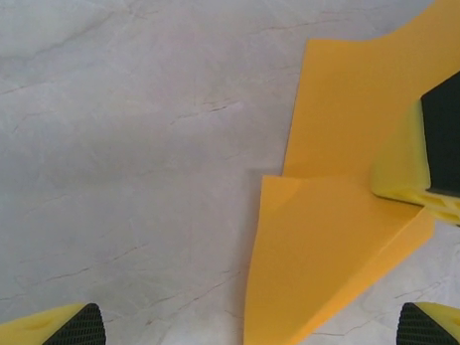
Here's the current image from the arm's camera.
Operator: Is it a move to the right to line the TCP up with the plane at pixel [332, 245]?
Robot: yes
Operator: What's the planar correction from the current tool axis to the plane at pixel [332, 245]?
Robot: right: 4 cm and down: 3 cm
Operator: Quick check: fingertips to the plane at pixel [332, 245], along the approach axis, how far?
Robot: 7 cm
